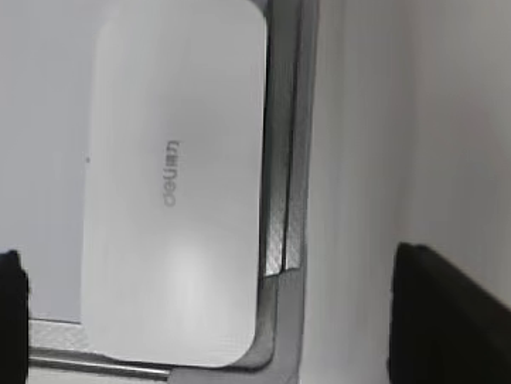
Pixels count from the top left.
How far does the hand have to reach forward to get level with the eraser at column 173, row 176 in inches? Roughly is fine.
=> 5 in
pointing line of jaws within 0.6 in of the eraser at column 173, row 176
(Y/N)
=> N
